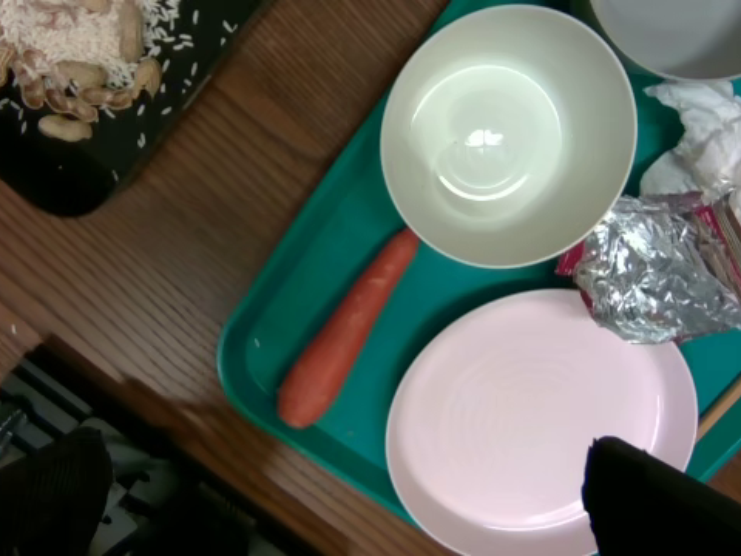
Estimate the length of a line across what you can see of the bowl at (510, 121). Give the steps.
Physical span ≈ 11.7 cm
Edges: (382, 136), (635, 136)
Span in pixels = 635 - 382 = 253 px
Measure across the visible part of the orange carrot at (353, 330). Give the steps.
Physical span ≈ 2.4 cm
Edges: (332, 316), (366, 339)
Span in pixels = √((366 - 332)² + (339 - 316)²) = 41 px
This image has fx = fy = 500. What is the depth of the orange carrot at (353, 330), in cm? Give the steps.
Distance = focal length · physical span / span in pixels = 500 · 2.4 / 41 = 29.3 cm
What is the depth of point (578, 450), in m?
0.32
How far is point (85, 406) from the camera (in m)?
0.30
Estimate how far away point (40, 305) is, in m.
0.30
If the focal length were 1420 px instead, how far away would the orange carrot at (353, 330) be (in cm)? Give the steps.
Distance = focal length · physical span / span in pixels = 1420 · 2.4 / 41 = 83.1 cm
